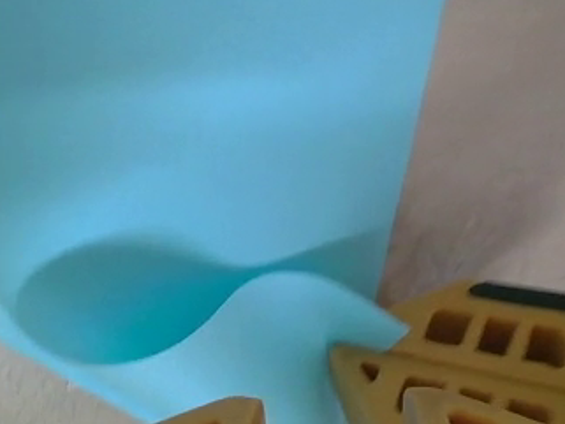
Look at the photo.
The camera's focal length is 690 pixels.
Input: Please identify which of the spot at <76, 312> and the spot at <506, 321> is nearest the camera.
Output: spot at <76, 312>
Input: What's the distance from my viewpoint to the spot at <301, 402> (cm)? Leave out the unit.
Output: 17.6
Input: Given the spot at <275, 67> and the spot at <544, 349>, return the one closer to the camera.
Output: spot at <275, 67>
Input: Camera distance of the spot at <206, 90> (cm)? Leave out the unit.
Output: 12.7
